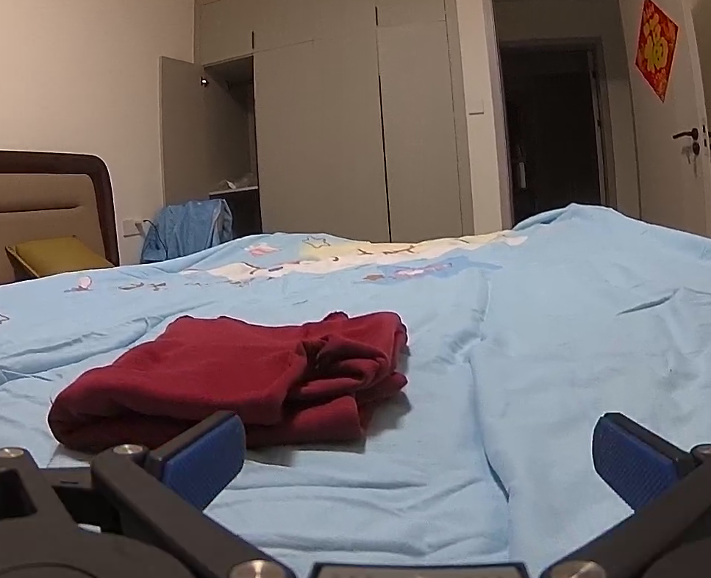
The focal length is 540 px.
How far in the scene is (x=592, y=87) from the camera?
158.36 inches

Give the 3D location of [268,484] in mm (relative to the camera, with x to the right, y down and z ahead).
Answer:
(-53, 114, 304)

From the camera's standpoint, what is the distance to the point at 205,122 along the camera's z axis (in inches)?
139.16

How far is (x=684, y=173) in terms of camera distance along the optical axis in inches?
86.30

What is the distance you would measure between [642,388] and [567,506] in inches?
5.97

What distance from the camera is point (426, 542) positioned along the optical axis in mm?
240

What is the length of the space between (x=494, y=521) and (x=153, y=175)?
322.0 centimetres

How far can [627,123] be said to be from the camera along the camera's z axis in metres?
3.789

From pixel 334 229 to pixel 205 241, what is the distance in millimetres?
789

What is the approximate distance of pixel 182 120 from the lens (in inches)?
131.04

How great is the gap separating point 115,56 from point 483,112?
2178 millimetres

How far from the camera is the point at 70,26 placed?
2365 mm

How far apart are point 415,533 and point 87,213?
244.0 centimetres

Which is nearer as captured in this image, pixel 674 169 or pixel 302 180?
pixel 674 169

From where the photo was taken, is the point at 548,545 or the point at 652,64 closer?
the point at 548,545

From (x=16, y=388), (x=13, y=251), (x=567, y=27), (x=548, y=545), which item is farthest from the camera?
(x=567, y=27)

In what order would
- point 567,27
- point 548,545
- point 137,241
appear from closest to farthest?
point 548,545, point 137,241, point 567,27

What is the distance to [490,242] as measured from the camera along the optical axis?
1439mm

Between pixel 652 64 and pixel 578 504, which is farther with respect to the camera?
pixel 652 64

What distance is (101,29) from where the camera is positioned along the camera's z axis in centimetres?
259.0

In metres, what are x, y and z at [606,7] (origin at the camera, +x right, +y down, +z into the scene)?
(1.891, -2.201, 3.495)

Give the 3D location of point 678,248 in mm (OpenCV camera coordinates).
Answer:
(541, -69, 803)

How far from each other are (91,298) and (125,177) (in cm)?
202.3
